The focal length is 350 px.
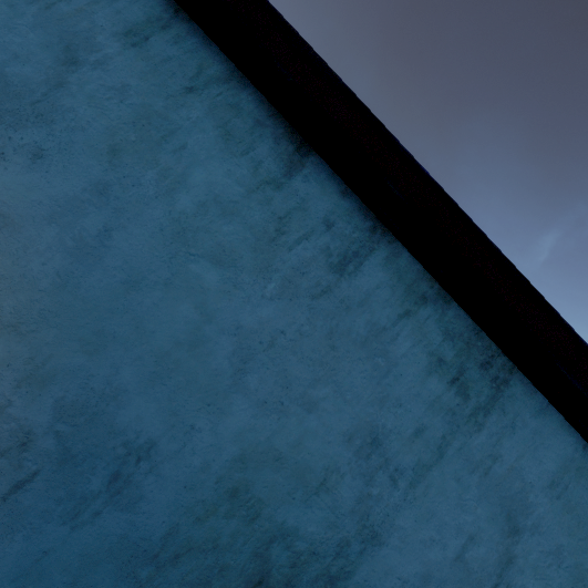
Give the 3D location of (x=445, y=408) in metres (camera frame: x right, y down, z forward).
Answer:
(0.61, 0.46, 1.37)

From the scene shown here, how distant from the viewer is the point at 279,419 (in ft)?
4.19

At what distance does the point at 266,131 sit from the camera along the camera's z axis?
151cm

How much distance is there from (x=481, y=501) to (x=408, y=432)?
0.40 meters

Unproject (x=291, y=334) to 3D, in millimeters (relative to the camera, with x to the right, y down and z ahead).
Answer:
(-5, 160, 1348)

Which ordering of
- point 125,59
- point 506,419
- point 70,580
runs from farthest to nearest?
point 125,59, point 506,419, point 70,580

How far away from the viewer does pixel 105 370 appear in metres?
1.24

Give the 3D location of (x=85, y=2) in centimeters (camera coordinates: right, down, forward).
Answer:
(-82, -115, 152)

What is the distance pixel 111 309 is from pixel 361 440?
1.03m

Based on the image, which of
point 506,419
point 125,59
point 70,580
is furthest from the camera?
point 125,59

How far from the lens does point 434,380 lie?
54.4 inches

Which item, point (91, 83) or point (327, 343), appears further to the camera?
point (91, 83)

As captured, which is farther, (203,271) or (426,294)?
(426,294)

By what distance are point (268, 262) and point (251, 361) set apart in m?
0.38

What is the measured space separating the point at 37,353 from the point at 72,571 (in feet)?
2.31

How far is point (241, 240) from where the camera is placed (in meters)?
1.40

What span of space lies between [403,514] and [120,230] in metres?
1.48

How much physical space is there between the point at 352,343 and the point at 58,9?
1.74m

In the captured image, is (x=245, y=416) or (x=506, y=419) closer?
(x=245, y=416)

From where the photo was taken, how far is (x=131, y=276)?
1.32 meters

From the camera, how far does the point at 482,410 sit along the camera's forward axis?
138cm

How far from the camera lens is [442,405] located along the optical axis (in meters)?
1.36

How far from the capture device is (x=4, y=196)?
132cm
